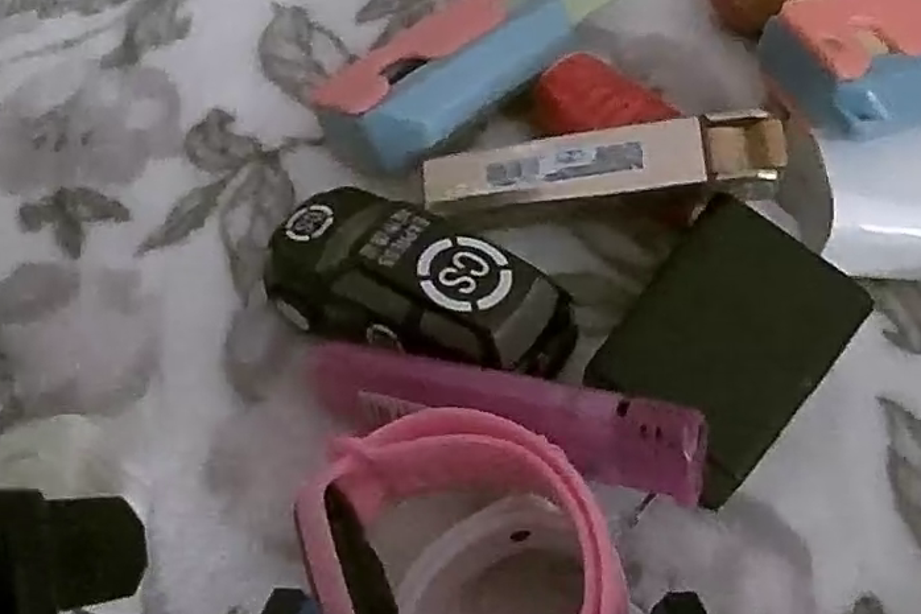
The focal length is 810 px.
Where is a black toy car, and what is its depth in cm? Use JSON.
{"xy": [422, 280], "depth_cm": 15.9}
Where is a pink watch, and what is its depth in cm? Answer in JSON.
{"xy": [462, 589], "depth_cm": 14.1}
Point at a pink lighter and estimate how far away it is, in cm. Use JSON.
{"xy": [628, 444], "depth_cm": 13.9}
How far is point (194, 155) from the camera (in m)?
0.211
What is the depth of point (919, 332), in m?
0.181
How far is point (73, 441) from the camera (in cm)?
17.5
